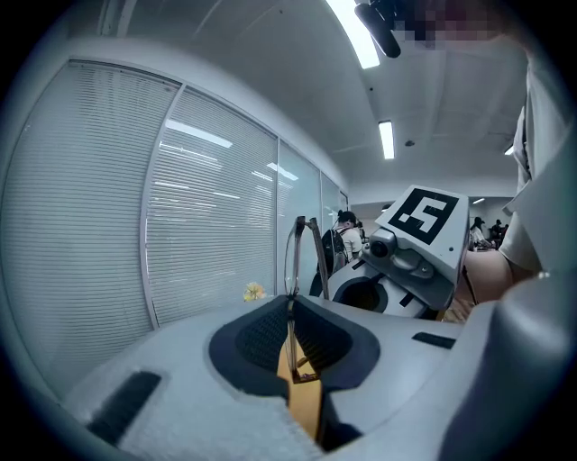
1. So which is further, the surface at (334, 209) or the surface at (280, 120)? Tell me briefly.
That's the surface at (334, 209).
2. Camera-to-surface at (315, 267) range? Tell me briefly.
Roughly 6.6 feet.
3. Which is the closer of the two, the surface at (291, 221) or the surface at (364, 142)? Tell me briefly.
The surface at (291, 221) is the nearer one.
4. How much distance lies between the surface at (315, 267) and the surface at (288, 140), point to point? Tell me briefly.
My estimate is 6.0 feet.
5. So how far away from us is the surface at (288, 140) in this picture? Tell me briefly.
Looks like 5.0 feet.
